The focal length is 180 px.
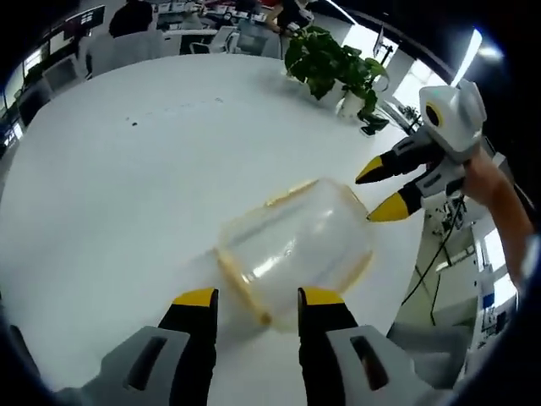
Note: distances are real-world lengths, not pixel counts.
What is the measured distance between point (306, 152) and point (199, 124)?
0.718 ft

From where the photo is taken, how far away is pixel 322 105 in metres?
0.551

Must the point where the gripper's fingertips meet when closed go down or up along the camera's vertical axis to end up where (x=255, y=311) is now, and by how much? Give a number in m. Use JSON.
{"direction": "down", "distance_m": 0.067}

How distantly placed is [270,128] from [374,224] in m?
0.291

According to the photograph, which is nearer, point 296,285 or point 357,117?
point 296,285

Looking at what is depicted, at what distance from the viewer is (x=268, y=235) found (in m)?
0.228

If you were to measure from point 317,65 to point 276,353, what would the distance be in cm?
67.6

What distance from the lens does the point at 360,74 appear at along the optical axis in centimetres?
39.3

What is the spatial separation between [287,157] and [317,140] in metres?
0.124

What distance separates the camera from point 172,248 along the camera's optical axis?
181 mm

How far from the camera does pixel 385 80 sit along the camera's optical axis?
3.203m

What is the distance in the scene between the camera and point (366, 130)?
1.850 ft

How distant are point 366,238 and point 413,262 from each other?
0.182 meters

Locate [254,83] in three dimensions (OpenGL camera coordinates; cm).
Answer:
(-3.8, 39.8, -48.8)

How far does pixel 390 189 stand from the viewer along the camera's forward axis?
40.4cm

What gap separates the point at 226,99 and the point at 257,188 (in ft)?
0.909

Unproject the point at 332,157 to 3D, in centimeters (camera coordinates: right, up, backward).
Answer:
(14.9, 10.7, -37.4)

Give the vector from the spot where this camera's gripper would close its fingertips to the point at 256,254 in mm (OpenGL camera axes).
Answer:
(-9, -8, -86)

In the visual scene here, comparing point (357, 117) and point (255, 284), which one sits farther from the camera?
point (357, 117)

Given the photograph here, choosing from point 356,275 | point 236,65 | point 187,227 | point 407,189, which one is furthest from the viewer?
point 236,65

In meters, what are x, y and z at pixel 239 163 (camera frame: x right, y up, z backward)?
(-0.042, 0.066, -0.277)

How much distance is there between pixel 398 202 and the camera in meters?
0.152

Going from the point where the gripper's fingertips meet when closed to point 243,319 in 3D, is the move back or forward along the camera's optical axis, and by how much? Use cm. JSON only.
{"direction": "forward", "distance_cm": 4.0}

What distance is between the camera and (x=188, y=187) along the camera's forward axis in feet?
0.749

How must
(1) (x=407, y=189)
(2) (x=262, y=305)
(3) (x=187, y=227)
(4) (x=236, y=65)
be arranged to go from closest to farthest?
(1) (x=407, y=189) < (2) (x=262, y=305) < (3) (x=187, y=227) < (4) (x=236, y=65)

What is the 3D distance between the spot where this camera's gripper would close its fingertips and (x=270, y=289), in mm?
83

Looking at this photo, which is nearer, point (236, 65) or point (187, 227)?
point (187, 227)
